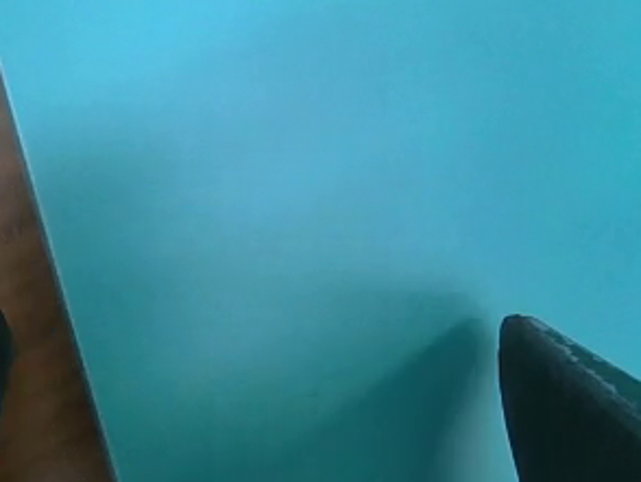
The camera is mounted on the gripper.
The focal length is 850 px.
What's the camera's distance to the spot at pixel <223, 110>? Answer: 16.5 centimetres
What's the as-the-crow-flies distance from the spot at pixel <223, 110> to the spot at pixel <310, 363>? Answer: 5.2 centimetres
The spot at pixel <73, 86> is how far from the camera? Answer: 15.8 centimetres
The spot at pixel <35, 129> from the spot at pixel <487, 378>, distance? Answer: 10.1 centimetres
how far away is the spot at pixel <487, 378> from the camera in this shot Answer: 17.4 centimetres
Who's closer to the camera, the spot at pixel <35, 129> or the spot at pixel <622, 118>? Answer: The spot at pixel <35, 129>
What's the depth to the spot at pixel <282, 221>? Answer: 16.8 centimetres
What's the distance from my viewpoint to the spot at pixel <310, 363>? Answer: 16.9 centimetres
